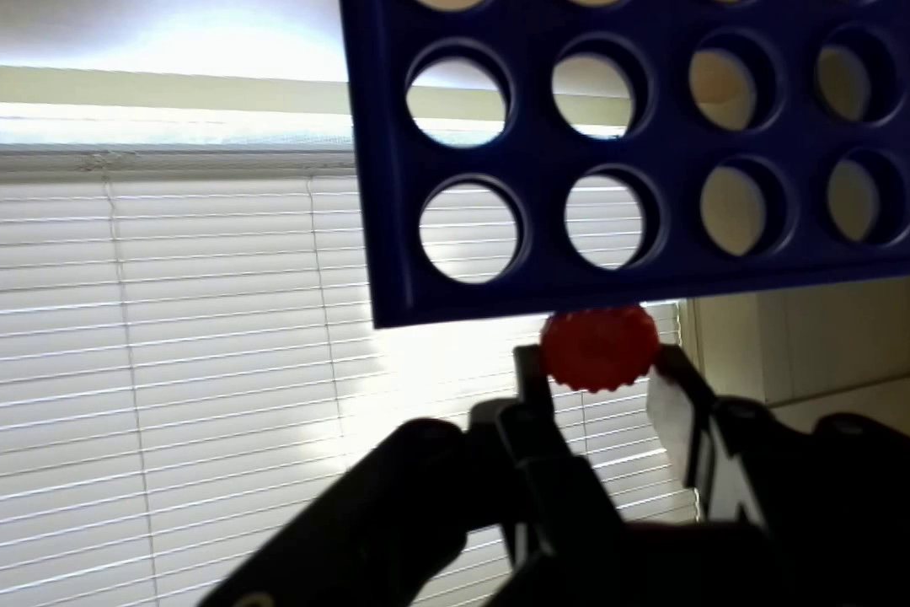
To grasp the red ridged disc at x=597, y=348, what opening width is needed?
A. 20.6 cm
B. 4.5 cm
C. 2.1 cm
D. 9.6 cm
C.
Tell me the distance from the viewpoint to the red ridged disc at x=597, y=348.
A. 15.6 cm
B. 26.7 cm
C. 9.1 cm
A.
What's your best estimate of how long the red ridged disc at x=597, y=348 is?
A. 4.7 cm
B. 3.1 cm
B.
